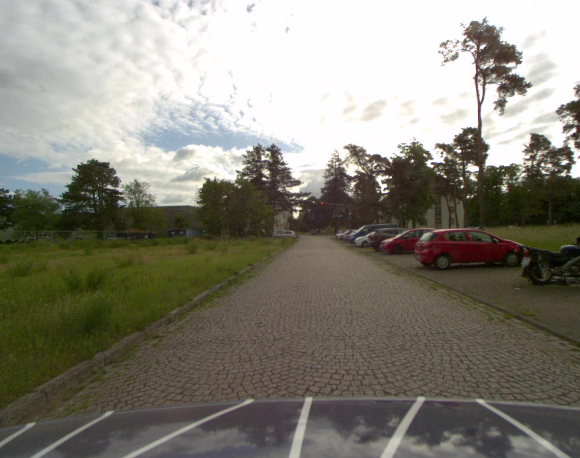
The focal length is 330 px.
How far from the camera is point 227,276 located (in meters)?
11.5

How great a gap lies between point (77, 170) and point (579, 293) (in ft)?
284

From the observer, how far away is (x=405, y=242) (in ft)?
62.6

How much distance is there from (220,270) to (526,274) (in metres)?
9.19

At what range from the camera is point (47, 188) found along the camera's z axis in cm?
8082

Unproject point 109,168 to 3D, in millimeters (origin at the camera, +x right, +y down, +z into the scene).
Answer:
(-42395, -14326, 81885)

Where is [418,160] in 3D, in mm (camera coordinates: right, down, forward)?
(24969, -13229, 62488)

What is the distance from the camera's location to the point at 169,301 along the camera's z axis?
752 cm

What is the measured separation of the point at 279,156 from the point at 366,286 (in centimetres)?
6604

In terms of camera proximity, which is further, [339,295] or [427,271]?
[427,271]

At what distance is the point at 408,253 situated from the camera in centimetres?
1916

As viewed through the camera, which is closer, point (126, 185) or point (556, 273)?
point (556, 273)

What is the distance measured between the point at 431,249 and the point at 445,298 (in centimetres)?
400

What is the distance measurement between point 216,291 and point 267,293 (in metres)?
1.49

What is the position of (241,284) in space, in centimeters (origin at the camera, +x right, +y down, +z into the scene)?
(-154, 185, 1110)

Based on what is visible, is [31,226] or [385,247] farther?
[31,226]

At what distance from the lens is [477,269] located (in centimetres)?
1233

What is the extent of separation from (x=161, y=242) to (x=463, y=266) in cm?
3012

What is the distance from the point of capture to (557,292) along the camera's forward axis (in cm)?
767

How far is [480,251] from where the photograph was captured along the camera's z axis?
11402mm

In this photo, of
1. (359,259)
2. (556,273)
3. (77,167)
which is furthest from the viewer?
(77,167)

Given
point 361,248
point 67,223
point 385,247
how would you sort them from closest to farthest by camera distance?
point 385,247 → point 361,248 → point 67,223

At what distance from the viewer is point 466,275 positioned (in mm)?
11293
